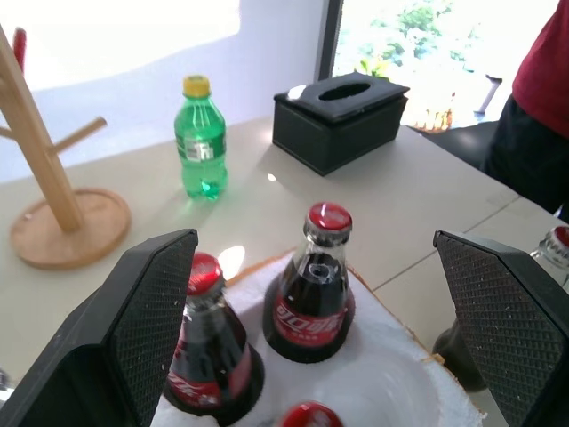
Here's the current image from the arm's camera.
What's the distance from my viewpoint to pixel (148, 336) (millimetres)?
Around 70 millimetres.

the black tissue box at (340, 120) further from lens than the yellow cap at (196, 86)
yes

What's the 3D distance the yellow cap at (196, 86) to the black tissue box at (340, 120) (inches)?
Somewhere around 8.6 inches.

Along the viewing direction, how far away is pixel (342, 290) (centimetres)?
Its depth is about 24.3 centimetres.

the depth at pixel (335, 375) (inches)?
Estimated at 9.7 inches.

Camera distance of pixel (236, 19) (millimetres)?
Pixel (236, 19) sits about 820 millimetres away.

